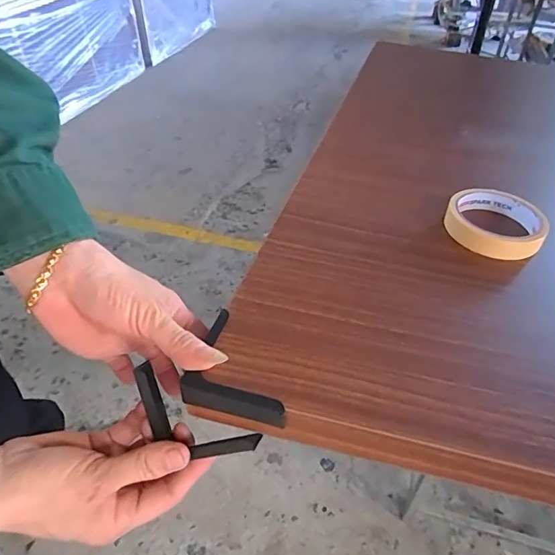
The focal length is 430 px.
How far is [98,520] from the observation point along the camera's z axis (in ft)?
0.902

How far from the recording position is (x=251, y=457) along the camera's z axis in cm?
89.0

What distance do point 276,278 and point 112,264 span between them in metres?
0.121

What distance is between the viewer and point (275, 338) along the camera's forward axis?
11.93 inches

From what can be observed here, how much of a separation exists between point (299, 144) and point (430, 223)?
69.70 inches

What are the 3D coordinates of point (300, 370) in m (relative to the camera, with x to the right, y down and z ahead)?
(0.016, 0.060, 0.281)

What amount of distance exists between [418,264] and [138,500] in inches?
10.66

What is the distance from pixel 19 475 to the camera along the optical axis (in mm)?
264

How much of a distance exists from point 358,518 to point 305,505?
0.330 feet

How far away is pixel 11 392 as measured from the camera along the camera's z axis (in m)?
0.695

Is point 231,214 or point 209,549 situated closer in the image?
point 209,549

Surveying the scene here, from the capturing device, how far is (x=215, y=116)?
223.3 cm

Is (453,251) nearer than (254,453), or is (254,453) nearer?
(453,251)

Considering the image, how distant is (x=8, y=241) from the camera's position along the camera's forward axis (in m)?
0.268

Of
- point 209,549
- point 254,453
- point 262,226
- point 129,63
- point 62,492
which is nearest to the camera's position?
point 62,492

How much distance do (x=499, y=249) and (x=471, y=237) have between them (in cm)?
2.6

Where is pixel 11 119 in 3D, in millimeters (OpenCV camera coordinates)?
(-155, -94, 274)

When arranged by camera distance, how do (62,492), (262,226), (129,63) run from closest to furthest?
(62,492) < (262,226) < (129,63)

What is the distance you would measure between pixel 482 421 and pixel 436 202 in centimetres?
24.9

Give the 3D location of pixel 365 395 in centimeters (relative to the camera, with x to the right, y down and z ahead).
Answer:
(5.6, 7.3, 26.6)

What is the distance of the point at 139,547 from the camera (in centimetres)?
77.1

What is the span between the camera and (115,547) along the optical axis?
30.35 inches

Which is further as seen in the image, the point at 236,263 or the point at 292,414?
the point at 236,263
